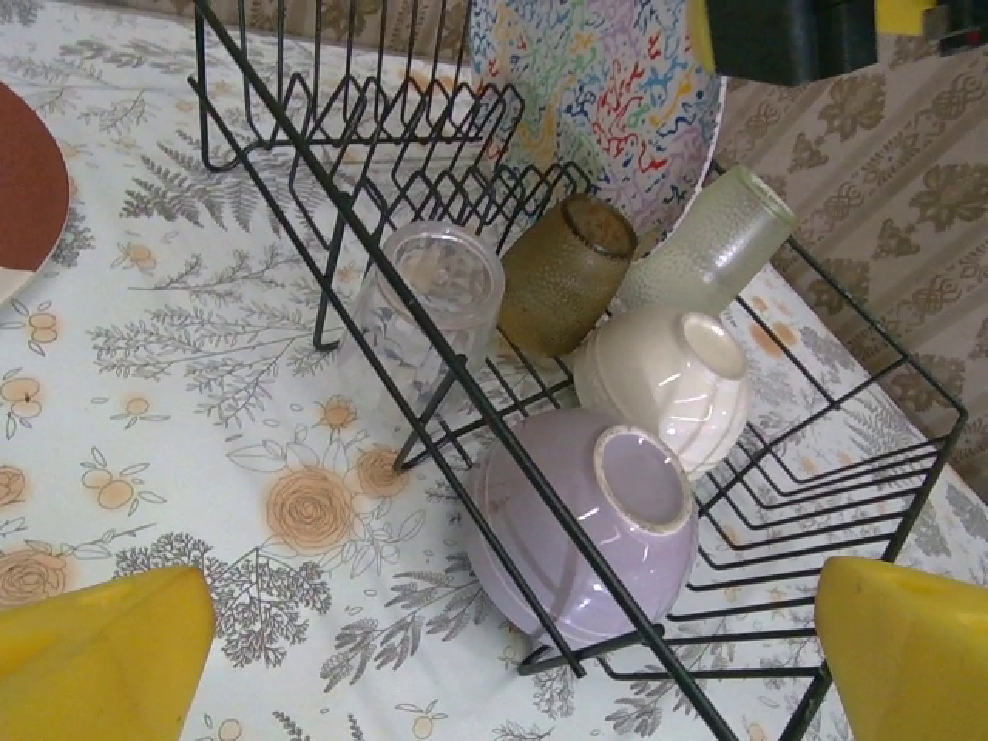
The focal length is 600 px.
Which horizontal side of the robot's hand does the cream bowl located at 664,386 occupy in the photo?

right

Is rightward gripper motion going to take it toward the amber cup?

yes

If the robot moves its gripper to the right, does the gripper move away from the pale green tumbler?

no

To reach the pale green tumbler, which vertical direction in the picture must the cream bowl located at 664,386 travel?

up

